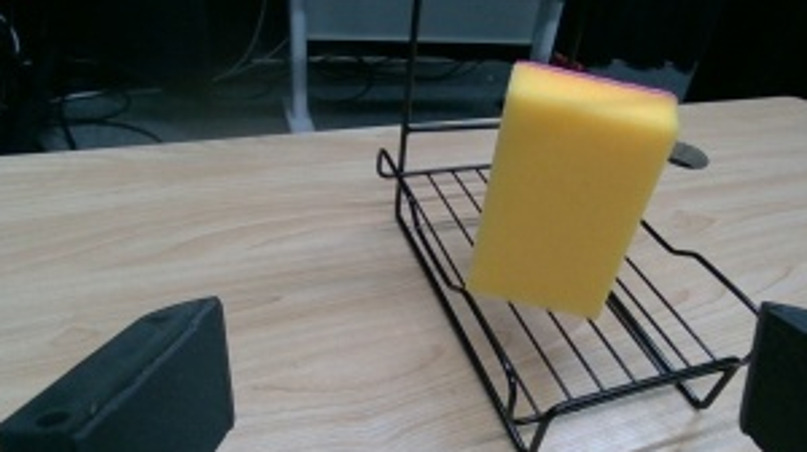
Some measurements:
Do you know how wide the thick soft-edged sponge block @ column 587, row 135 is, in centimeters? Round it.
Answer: about 7 centimeters
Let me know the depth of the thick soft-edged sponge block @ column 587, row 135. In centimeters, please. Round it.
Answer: about 23 centimeters
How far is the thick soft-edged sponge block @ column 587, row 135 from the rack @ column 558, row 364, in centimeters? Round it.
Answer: about 13 centimeters
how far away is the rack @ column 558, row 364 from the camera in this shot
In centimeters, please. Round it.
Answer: about 32 centimeters
